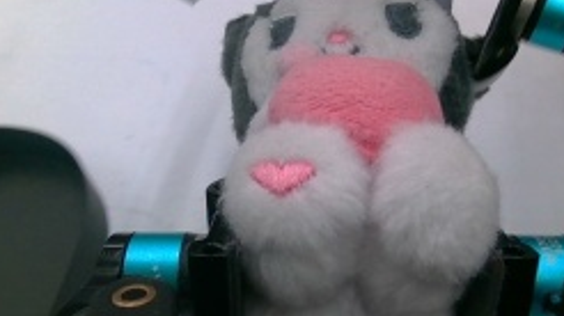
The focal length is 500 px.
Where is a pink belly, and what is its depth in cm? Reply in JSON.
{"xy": [361, 92], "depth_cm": 8.1}
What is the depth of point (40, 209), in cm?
29.9
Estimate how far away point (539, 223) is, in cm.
27.2
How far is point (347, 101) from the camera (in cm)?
8.0
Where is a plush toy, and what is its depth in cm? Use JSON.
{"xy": [361, 198], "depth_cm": 7.0}
